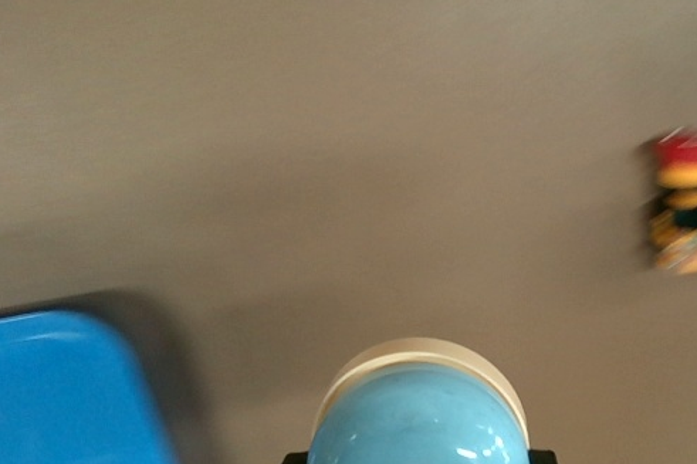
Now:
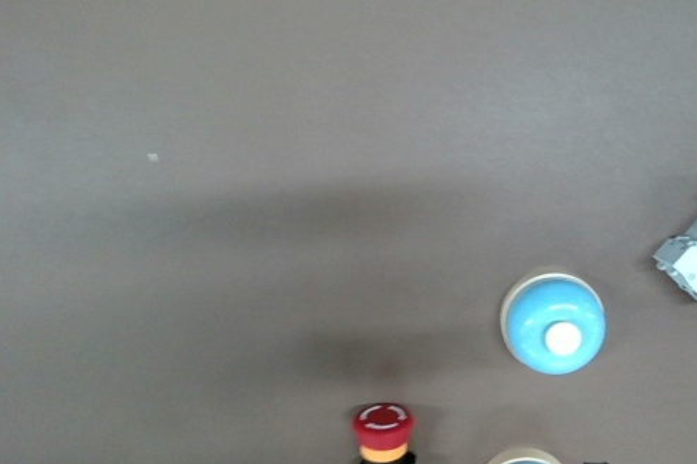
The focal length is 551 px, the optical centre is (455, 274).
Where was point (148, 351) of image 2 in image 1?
[405, 115]
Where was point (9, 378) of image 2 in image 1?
[246, 179]
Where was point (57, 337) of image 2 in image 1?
[296, 116]
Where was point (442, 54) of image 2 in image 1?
out of view
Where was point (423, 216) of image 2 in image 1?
out of view
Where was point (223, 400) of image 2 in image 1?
[496, 162]
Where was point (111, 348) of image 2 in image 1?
[361, 119]
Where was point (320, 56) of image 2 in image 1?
out of view
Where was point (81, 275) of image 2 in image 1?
[317, 30]
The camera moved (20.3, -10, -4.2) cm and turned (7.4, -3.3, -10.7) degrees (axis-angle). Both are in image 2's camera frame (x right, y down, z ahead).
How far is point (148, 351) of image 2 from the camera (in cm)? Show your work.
In image 1: (405, 115)
Lens distortion: small
With the camera's turn undone = (405, 115) rotated by (-7.4, 3.3, 10.7) degrees = (461, 186)
Shift in x = 461 - 148 = 313 px
Pixels from centre = 461 - 455 = 6 px
Depth = (focal length * move right - pixels from centre * move ahead) / shift = (551 * 20.3 - 6 * (-4.2)) / 313 = (11185.3 - (-25.2)) / 313 = 11210.5 / 313 = 35.8 cm
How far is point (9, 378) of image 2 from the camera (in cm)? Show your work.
In image 1: (246, 179)
Lens distortion: small
With the camera's turn undone = (246, 179) rotated by (-7.4, 3.3, 10.7) degrees = (299, 219)
Shift in x = 299 - 9 = 290 px
Pixels from centre = 299 - 455 = -156 px
Depth = (focal length * move right - pixels from centre * move ahead) / shift = (551 * 20.3 - (-156) * (-4.2)) / 290 = (11185.3 - 655.2) / 290 = 10530.1 / 290 = 36.3 cm
